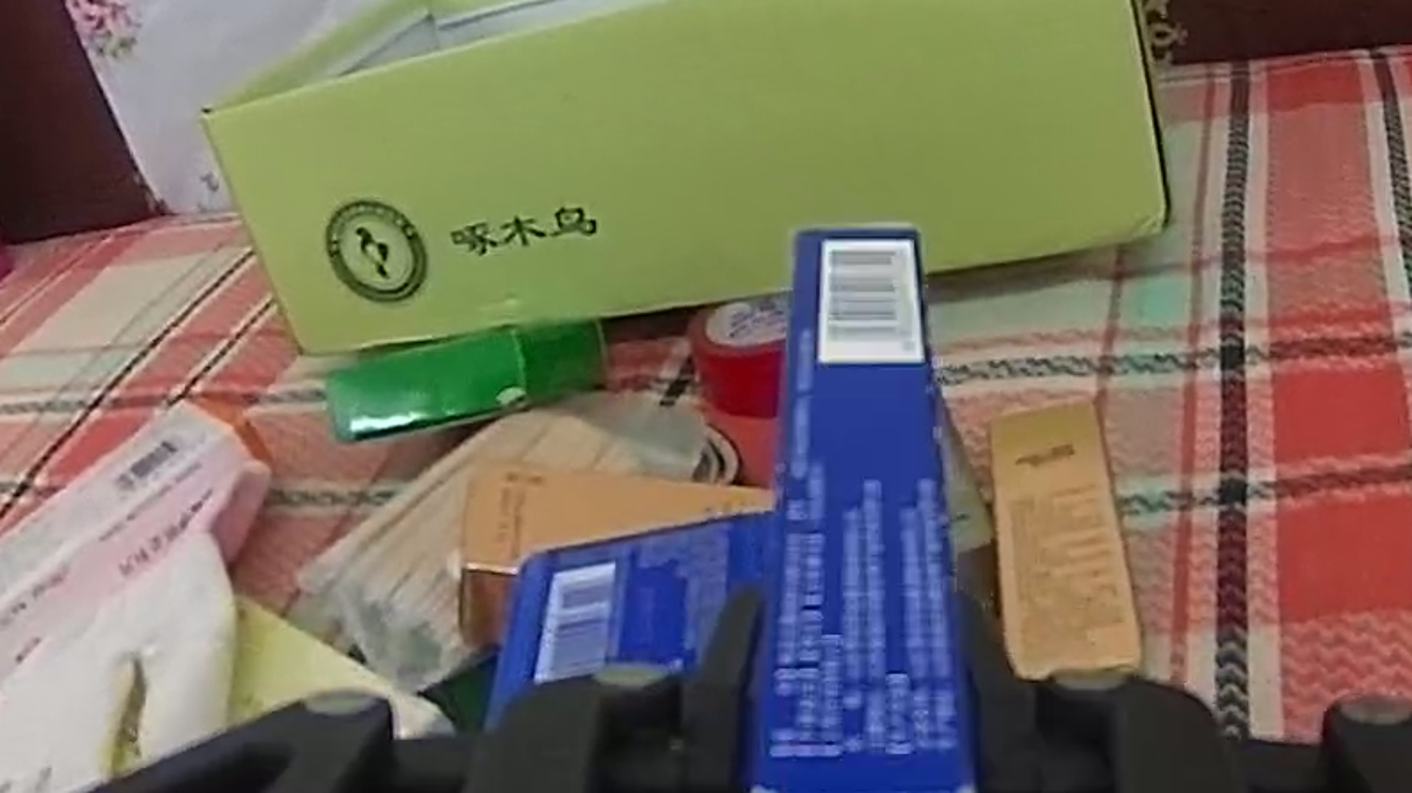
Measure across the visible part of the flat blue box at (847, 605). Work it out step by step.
Actual size ≈ 1.6 cm
Edge pixels: (769, 605), (957, 605)
Size in pixels = 957 - 769 = 188 px
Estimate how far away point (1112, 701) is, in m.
0.10
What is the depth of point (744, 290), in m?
0.37
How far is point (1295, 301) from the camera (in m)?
0.34
